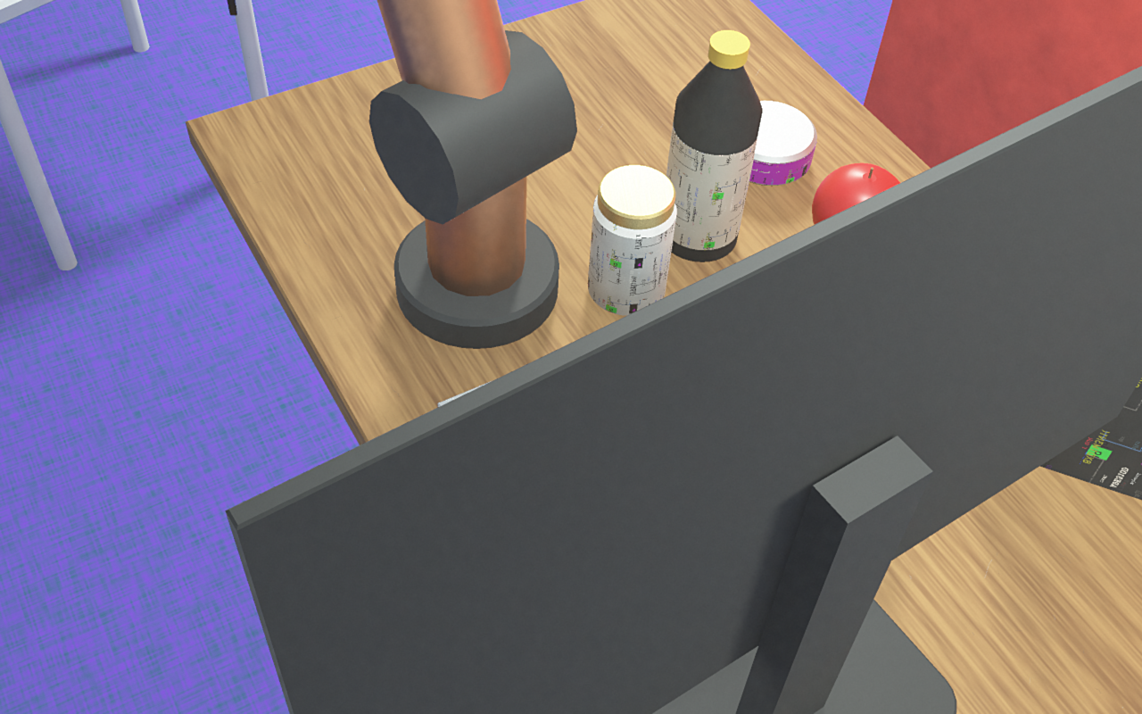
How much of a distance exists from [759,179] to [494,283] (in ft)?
0.953

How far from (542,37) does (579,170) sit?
0.661 ft

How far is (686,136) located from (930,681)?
44.2 cm

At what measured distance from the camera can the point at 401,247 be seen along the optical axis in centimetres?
102.6

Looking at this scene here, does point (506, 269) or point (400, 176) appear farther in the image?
point (506, 269)

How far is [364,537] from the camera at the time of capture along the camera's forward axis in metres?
0.400

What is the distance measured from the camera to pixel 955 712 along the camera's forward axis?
816 mm

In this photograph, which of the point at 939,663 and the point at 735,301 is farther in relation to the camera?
the point at 939,663

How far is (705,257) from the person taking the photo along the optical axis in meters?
1.073

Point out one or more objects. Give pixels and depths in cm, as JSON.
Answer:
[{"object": "jar", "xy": [631, 239], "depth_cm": 96.0}]

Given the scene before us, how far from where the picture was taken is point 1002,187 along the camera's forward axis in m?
0.496

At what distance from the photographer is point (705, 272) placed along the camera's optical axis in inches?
42.13

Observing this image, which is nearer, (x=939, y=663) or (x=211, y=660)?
(x=939, y=663)

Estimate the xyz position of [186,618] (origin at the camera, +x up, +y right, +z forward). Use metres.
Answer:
(-0.322, -0.475, 1.551)

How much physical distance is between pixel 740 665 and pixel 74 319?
134.7 cm

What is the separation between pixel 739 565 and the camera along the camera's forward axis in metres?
0.619

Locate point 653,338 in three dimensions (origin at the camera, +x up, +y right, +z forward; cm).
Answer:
(0.6, 2.8, 41.9)

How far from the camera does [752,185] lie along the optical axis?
1142mm
